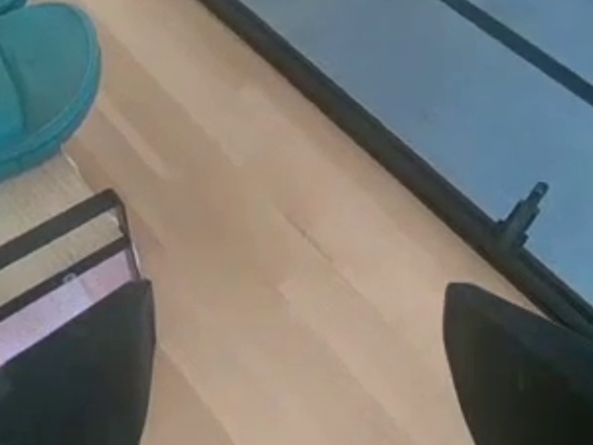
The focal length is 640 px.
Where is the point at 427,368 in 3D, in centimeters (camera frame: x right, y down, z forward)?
(9.1, 10.2, 46.1)

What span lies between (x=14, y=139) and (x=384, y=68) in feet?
5.204

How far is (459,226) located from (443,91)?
1344 millimetres

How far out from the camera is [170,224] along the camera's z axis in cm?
49.8

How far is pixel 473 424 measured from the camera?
10.1 cm

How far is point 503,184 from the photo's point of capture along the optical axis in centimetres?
164.1

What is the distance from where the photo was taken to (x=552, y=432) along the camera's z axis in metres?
0.081

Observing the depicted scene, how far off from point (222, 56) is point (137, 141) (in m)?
0.126

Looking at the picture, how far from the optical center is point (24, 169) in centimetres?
33.5

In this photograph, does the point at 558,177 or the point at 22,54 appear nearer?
the point at 22,54

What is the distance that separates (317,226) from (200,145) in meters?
0.122

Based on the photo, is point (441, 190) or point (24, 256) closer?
point (24, 256)

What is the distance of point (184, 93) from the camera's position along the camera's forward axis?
1.874ft

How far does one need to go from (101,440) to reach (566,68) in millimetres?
2024

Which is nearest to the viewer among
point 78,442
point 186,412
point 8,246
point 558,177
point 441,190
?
point 78,442

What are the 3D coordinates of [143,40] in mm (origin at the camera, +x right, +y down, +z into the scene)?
(-146, -173, 601)

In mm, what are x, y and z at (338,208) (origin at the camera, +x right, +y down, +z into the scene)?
(33, -11, 523)

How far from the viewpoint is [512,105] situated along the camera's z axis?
5.858 ft

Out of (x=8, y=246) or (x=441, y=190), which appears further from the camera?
(x=441, y=190)

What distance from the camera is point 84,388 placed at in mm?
68

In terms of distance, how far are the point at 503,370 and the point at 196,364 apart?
0.372 m

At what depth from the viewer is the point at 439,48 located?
6.152ft

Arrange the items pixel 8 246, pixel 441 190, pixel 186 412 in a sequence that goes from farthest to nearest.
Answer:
1. pixel 441 190
2. pixel 186 412
3. pixel 8 246
